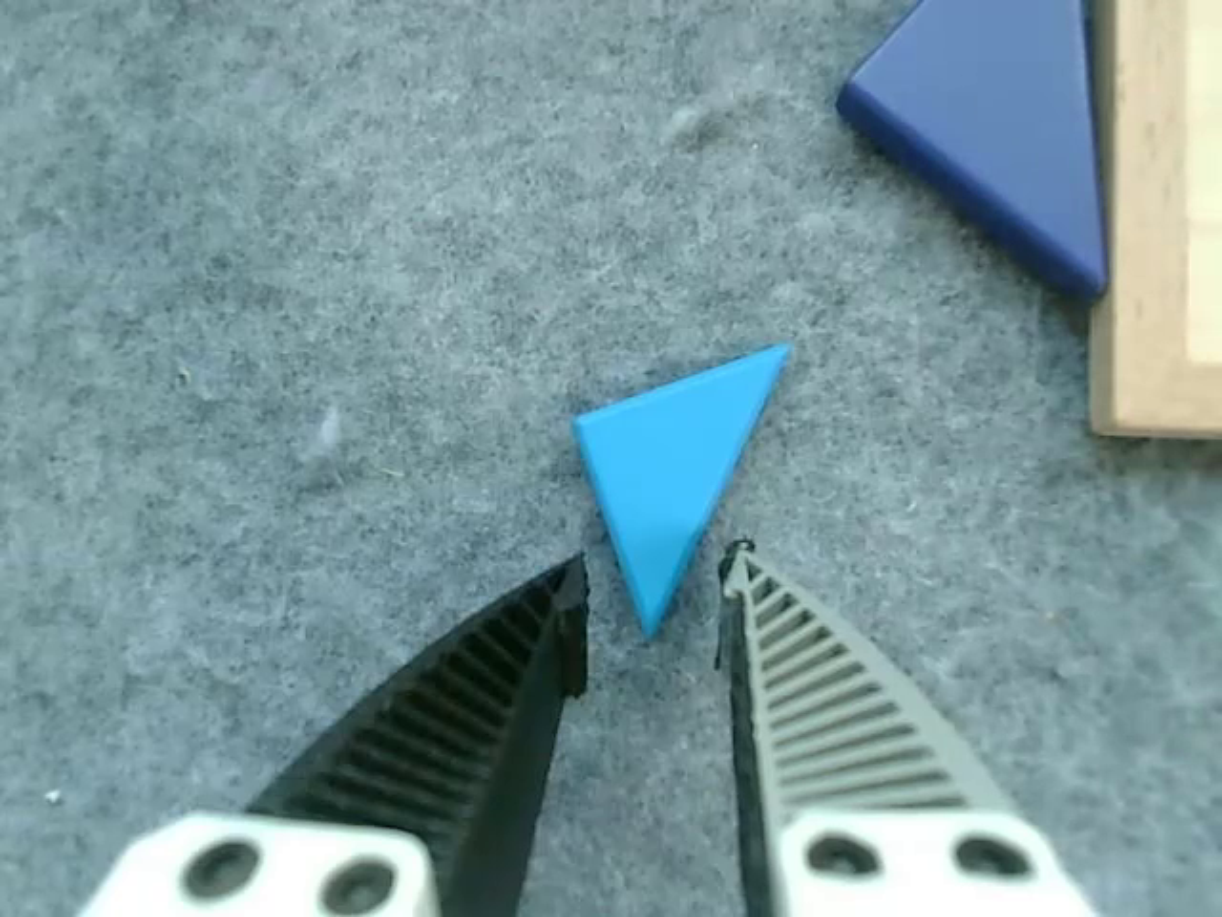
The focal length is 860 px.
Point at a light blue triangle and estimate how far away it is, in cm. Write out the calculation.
Location: (673, 467)
Endpoints: (575, 422), (722, 491)
Apparent span = √((722 − 575)² + (491 − 422)²) = 162 px
Physical span ≈ 2.4 cm
Depth = focal length × physical span / apparent span = 860 × 2.4 / 162 = 12.7 cm
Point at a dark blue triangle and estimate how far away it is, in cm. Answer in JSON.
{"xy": [1003, 113], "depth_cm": 12.4}
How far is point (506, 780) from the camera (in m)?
0.09
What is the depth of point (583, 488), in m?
0.14
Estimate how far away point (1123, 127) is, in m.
0.12
